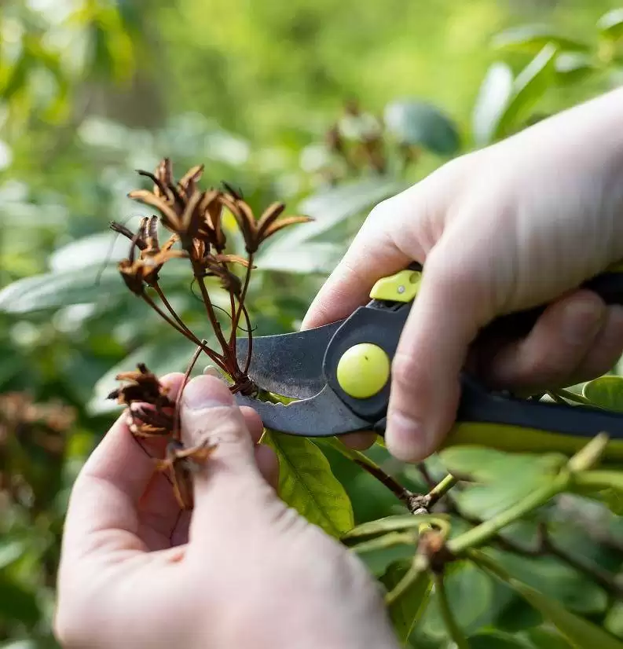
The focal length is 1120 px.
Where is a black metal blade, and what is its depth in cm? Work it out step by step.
Location: (308, 415)
Endpoints: (237, 402), (371, 424)
Apparent size = √((371 − 237)² + (424 − 402)²) = 136 px
Actual size ≈ 4.8 cm
Distance = focal length × actual size ÷ apparent size = 1120 × 4.8 ÷ 136 = 39.5 cm
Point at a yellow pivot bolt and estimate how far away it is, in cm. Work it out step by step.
Location: (363, 371)
Endpoints: (349, 395), (378, 346)
Apparent size = √((378 − 349)² + (395 − 346)²) = 57 px
Actual size ≈ 2.0 cm
Distance = focal length × actual size ÷ apparent size = 1120 × 2.0 ÷ 57 = 39.3 cm
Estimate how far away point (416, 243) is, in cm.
40.4
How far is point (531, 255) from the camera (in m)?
0.37
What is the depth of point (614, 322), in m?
0.39
